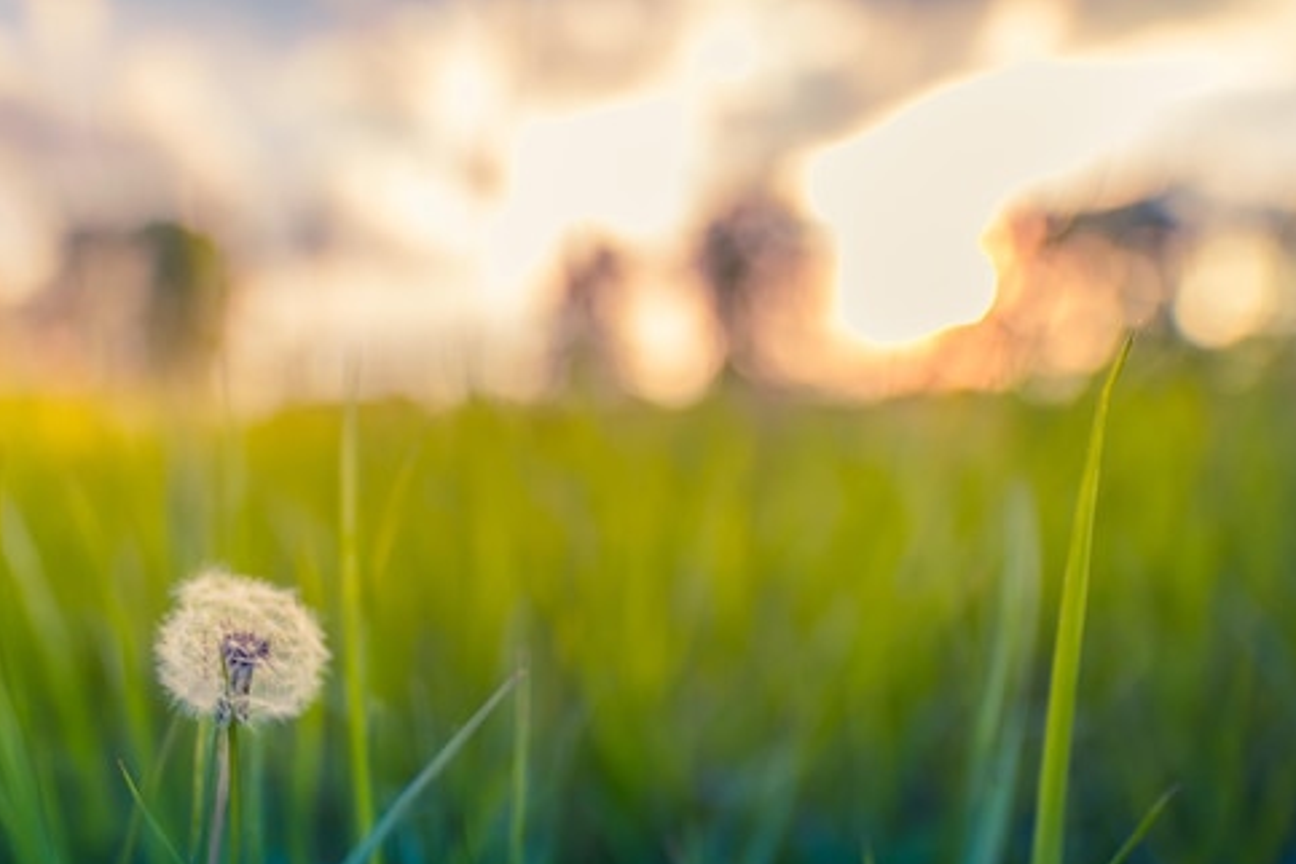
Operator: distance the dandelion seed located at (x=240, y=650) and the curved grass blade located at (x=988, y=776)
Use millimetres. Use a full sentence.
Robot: Between the dandelion seed located at (x=240, y=650) and the curved grass blade located at (x=988, y=776), the distance is 252 mm.
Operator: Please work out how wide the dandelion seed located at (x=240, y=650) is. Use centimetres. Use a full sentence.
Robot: The width of the dandelion seed located at (x=240, y=650) is 3.8 cm.
